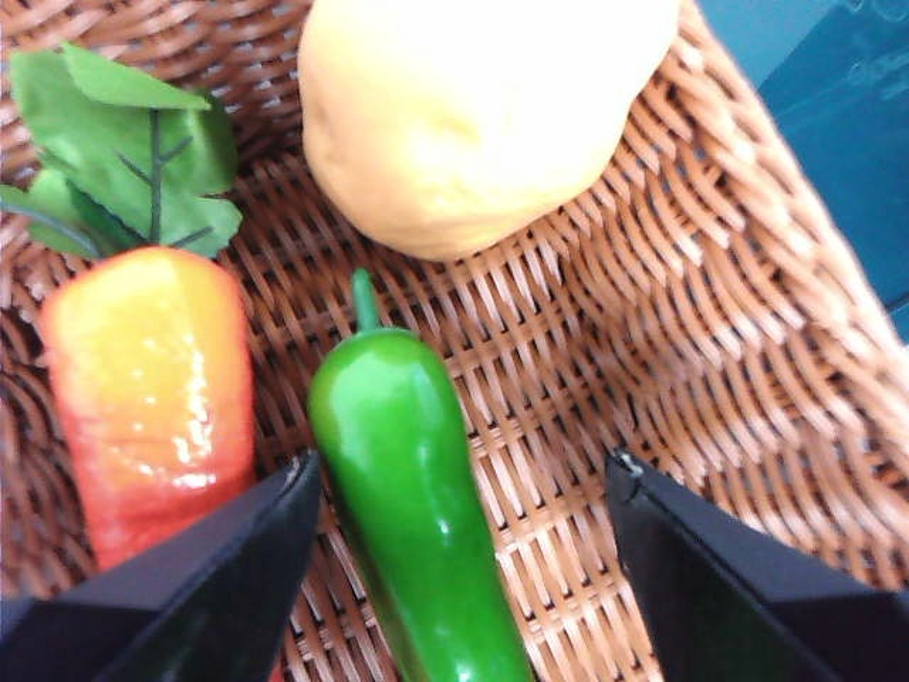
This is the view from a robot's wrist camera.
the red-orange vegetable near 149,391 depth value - 12.3 cm
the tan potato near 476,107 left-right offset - right: 0.2 cm
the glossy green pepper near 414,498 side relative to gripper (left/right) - left
